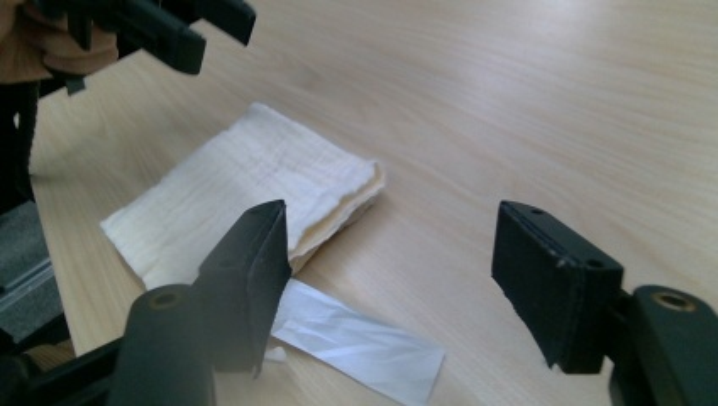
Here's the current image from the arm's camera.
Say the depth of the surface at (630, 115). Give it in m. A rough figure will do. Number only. 0.24
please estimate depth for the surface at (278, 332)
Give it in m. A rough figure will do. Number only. 0.19
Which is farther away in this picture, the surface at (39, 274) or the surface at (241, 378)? surface at (39, 274)
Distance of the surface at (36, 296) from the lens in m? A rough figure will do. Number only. 1.14
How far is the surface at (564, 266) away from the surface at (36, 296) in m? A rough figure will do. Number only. 1.52
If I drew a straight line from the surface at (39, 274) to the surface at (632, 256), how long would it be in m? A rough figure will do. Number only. 1.57
